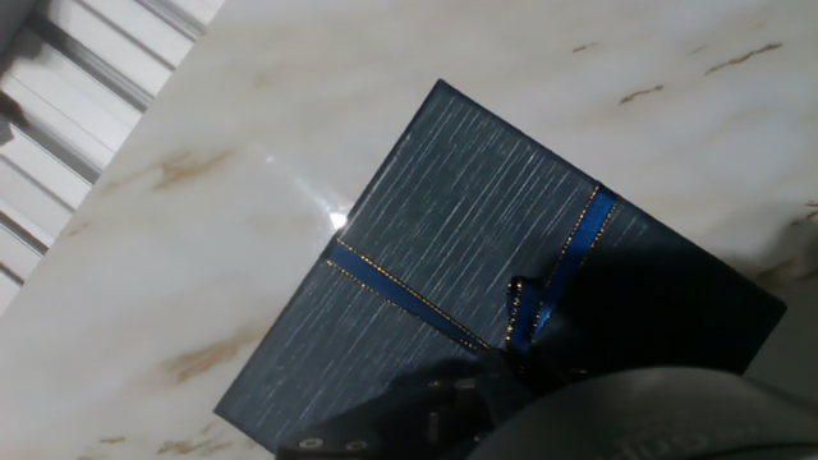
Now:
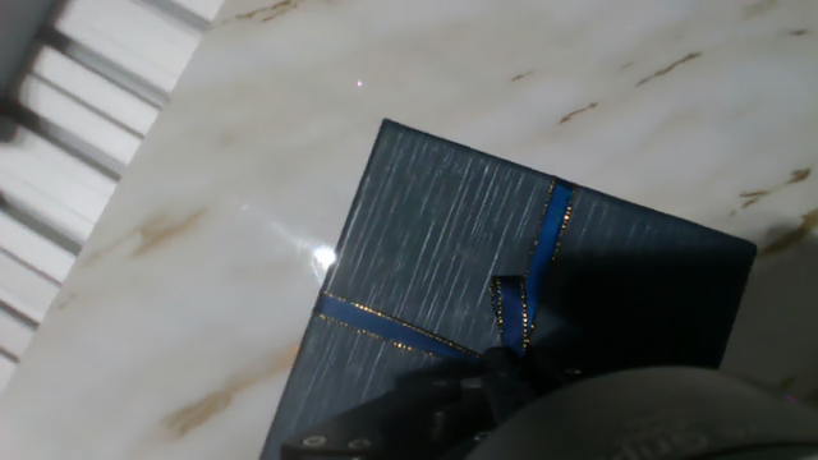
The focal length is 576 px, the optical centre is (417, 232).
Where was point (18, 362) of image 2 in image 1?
[22, 284]
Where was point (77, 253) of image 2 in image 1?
[93, 181]
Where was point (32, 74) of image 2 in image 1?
out of view
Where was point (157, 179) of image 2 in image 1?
[184, 114]
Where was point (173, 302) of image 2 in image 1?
[186, 244]
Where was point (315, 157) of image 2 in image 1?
[350, 110]
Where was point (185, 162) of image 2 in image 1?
[215, 100]
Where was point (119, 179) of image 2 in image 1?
[145, 110]
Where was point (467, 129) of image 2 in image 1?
[516, 99]
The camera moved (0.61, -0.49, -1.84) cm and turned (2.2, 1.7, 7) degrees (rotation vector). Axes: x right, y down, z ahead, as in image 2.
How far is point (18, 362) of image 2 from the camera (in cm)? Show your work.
Same point in image 1: (22, 284)
Lens distortion: small
Without the rotation = (22, 284) rotated by (-2.2, -1.7, -7) degrees = (5, 358)
Shift in x = 5 - 18 = -13 px
Pixels from centre = 5 - 417 = -412 px
Depth = (focal length · move right - pixels from centre · move ahead) / shift = (576 · 0.61 - (-412) · (-1.84)) / (-13) = (351.36 - 758.08) / (-13) = -406.72 / (-13) = 31.3 cm
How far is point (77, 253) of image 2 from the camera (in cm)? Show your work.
Same point in image 1: (93, 181)
Lens distortion: small
Without the rotation = (93, 181) rotated by (-2.2, -1.7, -7) degrees = (68, 244)
Shift in x = 68 - 77 = -9 px, too small to triangulate
Estimated depth ≈ 31.5 cm
